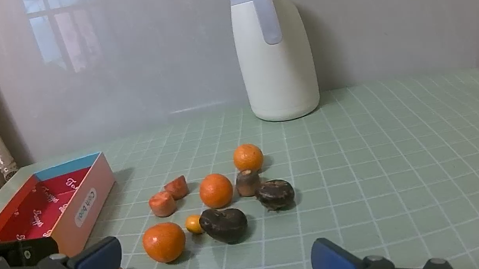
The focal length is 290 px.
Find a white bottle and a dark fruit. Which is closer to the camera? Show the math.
White bottle: at (269, 32), depth ≈ 36.2 cm
Dark fruit: at (227, 225), depth ≈ 26.8 cm
Compare the depths: 26.8 < 36.2
Closer: dark fruit
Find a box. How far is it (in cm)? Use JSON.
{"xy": [78, 194], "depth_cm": 35.5}
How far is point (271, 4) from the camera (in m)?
0.346
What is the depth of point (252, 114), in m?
0.543
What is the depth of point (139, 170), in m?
0.484
